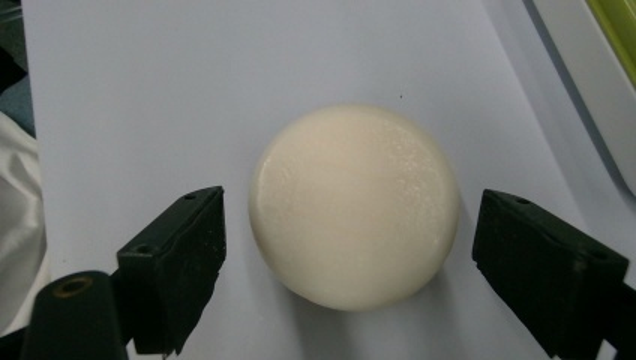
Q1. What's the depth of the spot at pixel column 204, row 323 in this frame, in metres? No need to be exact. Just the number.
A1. 0.12

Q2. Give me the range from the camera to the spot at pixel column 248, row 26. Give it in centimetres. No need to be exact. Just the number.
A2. 15

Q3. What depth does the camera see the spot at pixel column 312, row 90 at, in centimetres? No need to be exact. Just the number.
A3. 14

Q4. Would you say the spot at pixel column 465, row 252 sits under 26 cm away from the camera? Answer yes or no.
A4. Yes

